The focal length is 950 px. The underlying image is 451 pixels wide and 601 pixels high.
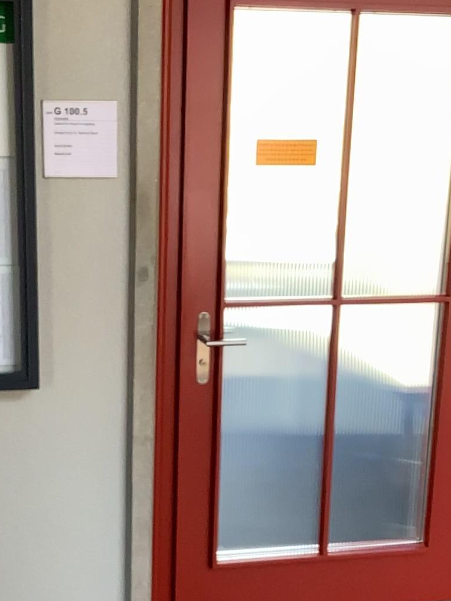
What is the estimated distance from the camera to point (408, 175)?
310 centimetres

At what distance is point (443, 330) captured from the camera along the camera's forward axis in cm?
320

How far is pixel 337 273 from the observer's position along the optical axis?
3.05m

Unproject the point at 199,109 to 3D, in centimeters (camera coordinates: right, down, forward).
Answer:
(-8, -57, 285)

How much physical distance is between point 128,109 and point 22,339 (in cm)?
74

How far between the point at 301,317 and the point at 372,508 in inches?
28.8

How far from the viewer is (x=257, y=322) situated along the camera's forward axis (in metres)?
3.00

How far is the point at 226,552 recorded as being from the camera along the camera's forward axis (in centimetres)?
313

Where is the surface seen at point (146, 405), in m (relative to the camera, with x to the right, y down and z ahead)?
(-0.25, 0.34, 2.99)

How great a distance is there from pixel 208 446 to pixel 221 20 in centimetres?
130

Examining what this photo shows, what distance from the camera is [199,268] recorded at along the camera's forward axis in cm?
293

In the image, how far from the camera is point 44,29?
2.63 meters

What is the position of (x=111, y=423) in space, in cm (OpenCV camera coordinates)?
(-35, 38, 289)

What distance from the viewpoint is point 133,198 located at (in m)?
2.82

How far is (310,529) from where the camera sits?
320 centimetres
